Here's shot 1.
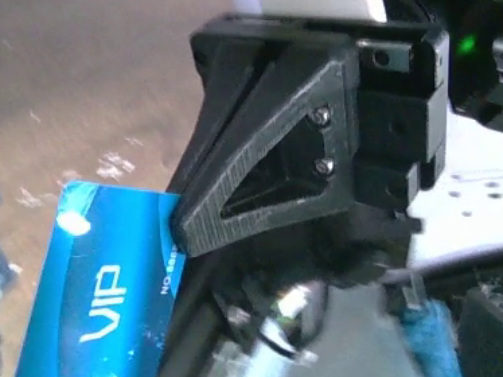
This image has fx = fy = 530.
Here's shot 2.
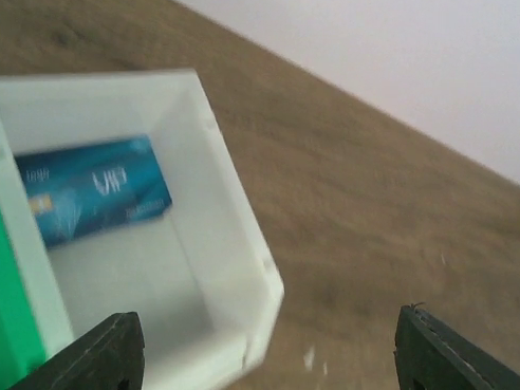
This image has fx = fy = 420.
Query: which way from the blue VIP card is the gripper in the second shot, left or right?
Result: Right
